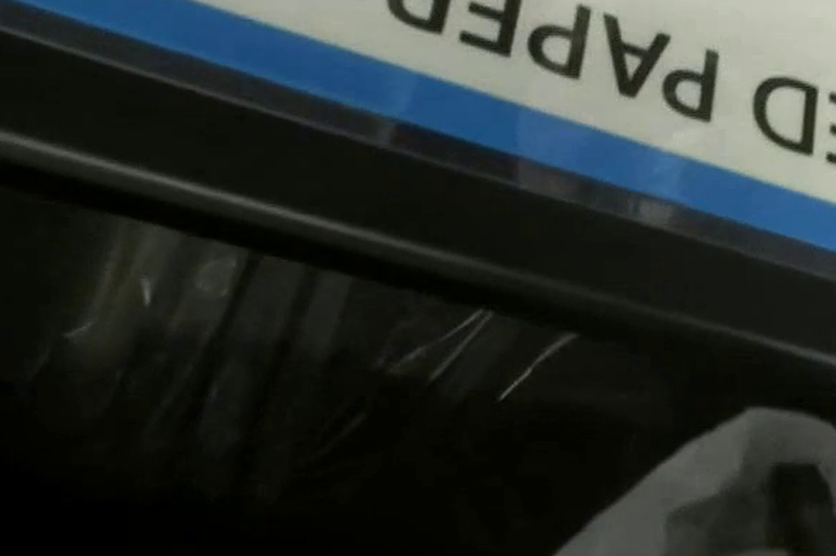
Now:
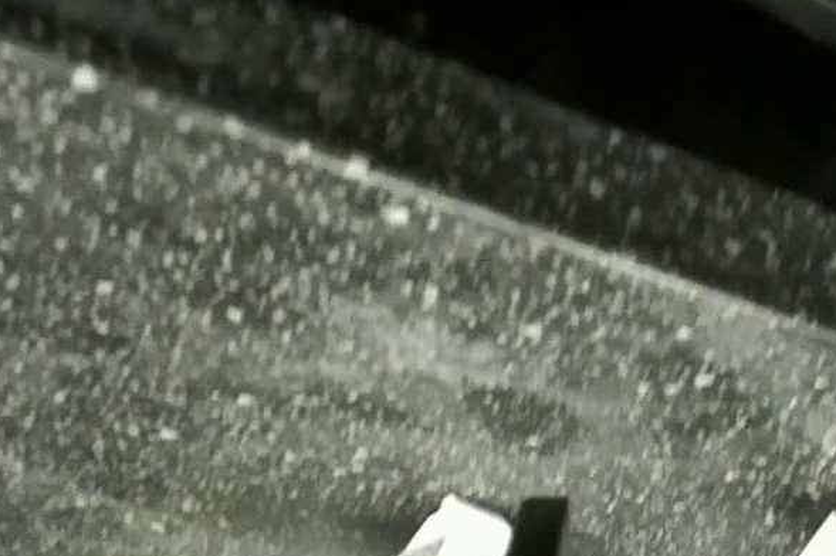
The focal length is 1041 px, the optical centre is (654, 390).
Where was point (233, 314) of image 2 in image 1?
out of view
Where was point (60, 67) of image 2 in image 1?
out of view
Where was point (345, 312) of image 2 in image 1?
out of view
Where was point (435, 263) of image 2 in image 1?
out of view
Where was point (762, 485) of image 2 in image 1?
out of view
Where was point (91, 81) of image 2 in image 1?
out of view
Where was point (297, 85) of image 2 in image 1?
out of view
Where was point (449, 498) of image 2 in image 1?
out of view
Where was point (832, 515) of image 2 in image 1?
out of view
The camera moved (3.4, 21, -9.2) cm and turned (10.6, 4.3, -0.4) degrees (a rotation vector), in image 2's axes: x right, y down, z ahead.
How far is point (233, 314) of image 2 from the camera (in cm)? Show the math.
In image 1: out of view, so can't triangulate
Estimated depth ≈ 22.8 cm
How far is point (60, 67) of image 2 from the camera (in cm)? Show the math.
In image 1: out of view, so can't triangulate
Estimated depth ≈ 17.1 cm
